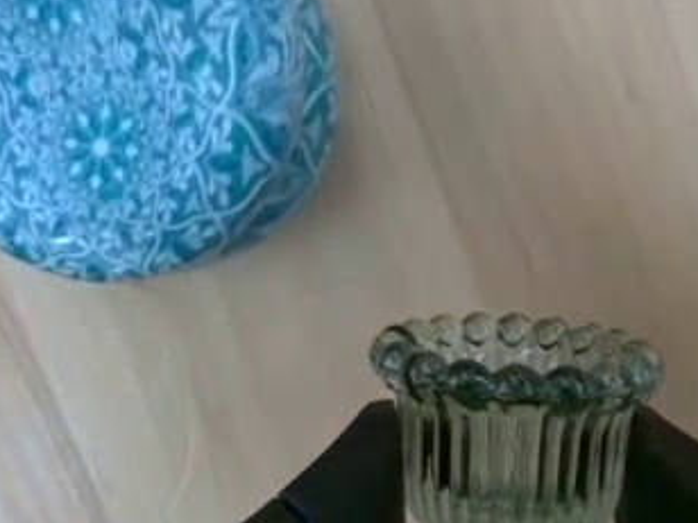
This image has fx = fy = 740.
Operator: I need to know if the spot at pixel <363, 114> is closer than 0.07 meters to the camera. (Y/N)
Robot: N
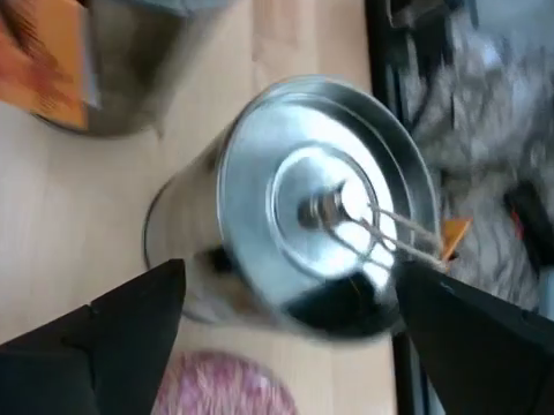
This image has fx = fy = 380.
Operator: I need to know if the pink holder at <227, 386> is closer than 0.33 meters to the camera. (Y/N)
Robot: Y
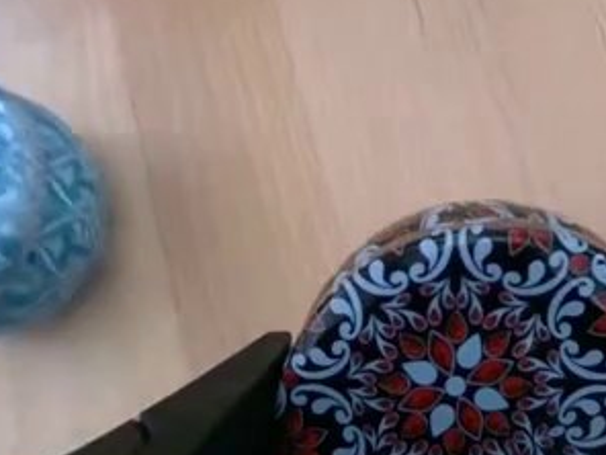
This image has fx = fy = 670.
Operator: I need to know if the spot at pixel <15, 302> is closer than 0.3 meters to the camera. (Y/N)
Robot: Y
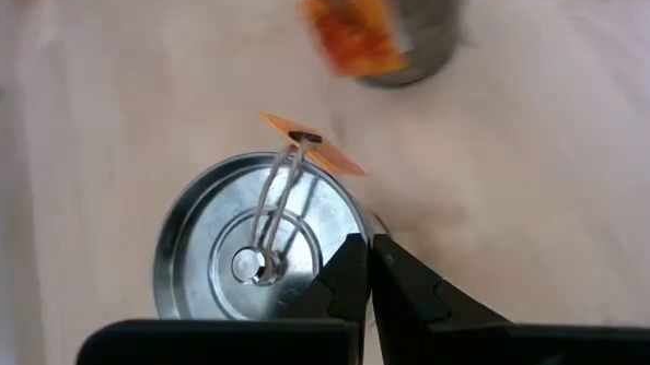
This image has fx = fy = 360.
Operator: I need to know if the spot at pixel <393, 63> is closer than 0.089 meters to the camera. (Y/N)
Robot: N
